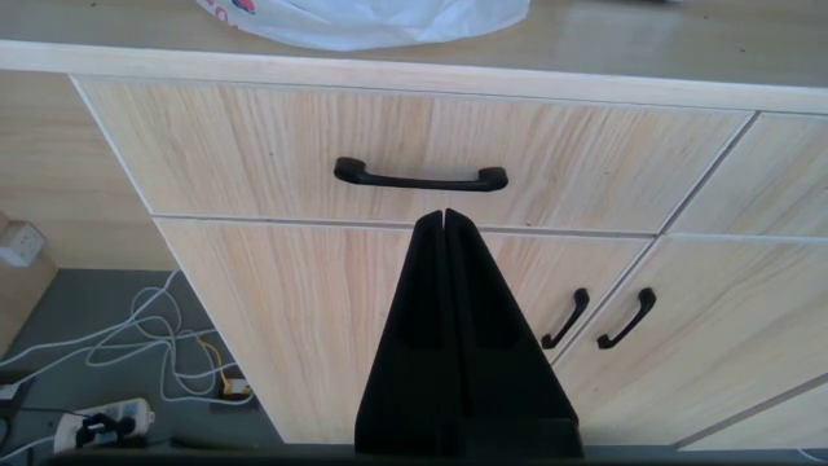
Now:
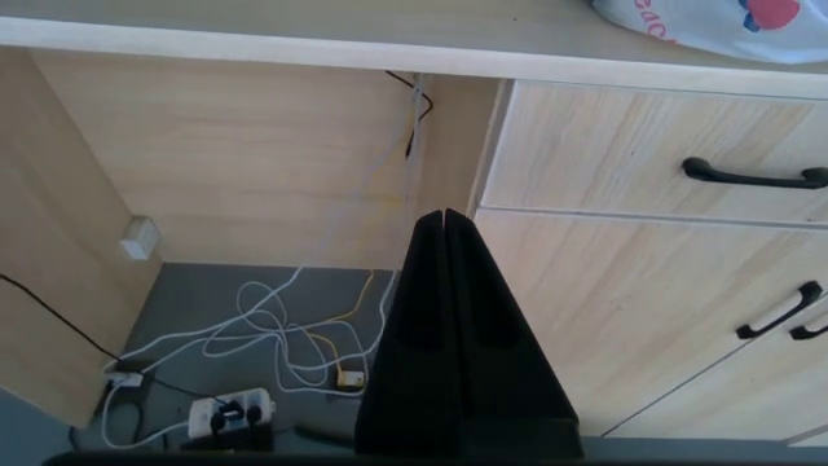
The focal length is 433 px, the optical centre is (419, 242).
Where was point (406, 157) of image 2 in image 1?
hidden
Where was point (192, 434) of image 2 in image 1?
[57, 448]
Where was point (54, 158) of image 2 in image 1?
out of view
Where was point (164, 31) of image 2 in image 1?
out of view
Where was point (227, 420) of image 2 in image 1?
[95, 432]
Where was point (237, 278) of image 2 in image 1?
[134, 284]
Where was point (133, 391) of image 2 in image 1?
[5, 404]
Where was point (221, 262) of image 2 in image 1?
[118, 267]
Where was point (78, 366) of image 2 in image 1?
out of view
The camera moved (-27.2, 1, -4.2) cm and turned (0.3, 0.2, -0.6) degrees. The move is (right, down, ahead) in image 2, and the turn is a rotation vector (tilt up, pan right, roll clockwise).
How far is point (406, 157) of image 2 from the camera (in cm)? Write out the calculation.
Same point in image 1: hidden, so can't triangulate
Depth ≈ 93.1 cm
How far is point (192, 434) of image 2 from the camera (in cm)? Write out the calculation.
Same point in image 1: (57, 448)
Lens distortion: small
With the camera's turn undone = (57, 448) rotated by (-0.3, -0.2, 0.6) degrees = (51, 448)
Shift in x = 51 − 192 = -141 px
Pixels from centre = 51 − 419 = -368 px
Depth = (focal length × move right − pixels from centre × move ahead) ÷ shift = (433 × (-27.2) − (-368) × (-4.2)) ÷ (-141) = (-11777.6 − 1545.6) ÷ (-141) = -13323.2 ÷ (-141) = 94.5 cm
